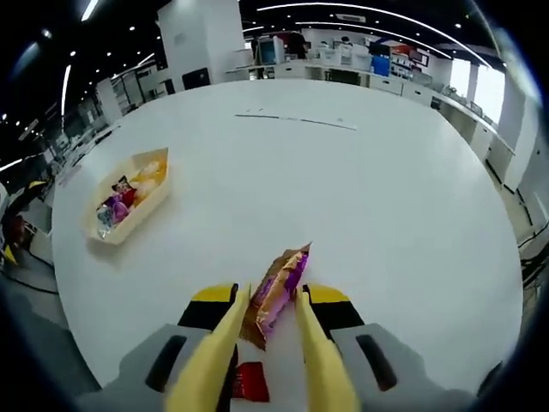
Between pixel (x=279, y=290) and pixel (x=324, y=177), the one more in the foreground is pixel (x=279, y=290).
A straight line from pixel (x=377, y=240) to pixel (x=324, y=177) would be 106 millimeters long.
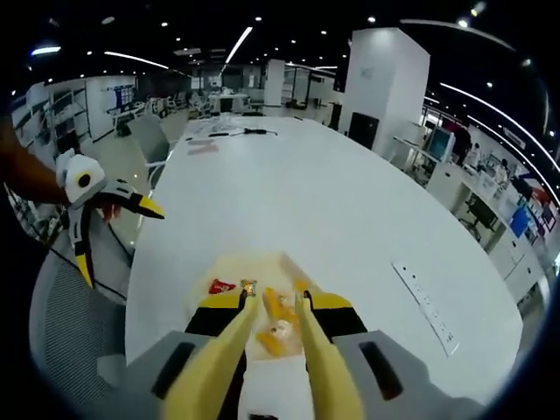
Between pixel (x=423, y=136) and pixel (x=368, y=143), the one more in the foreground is pixel (x=423, y=136).
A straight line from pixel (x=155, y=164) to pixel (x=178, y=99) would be 6395 millimeters long.
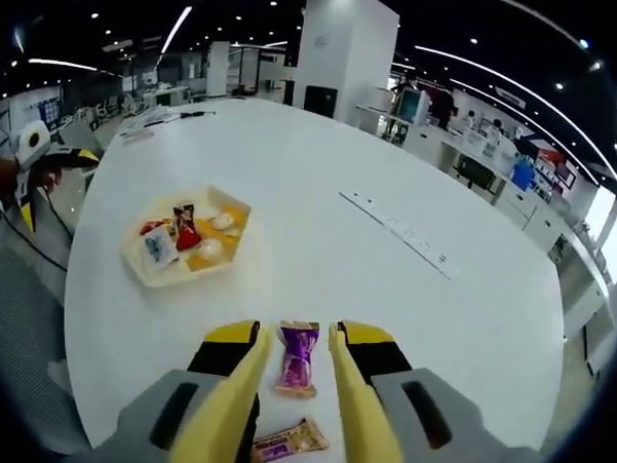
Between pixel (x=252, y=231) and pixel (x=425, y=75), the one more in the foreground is pixel (x=252, y=231).
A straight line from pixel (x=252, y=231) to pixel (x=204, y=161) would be 321 millimeters long.
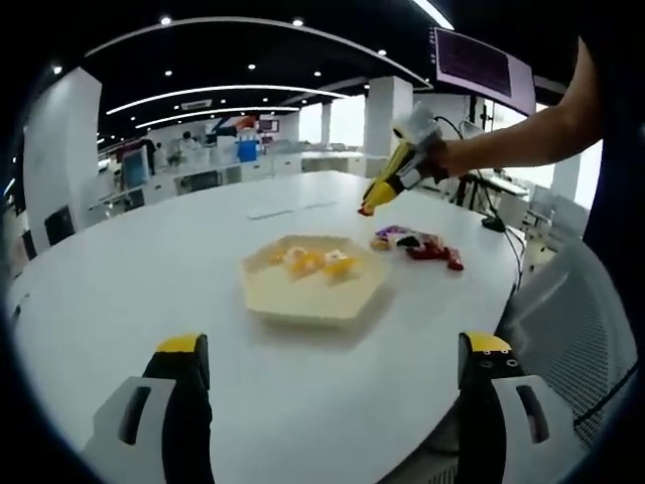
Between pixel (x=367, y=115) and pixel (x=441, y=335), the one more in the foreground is pixel (x=441, y=335).
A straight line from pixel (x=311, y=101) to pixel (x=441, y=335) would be 6974 millimeters long.
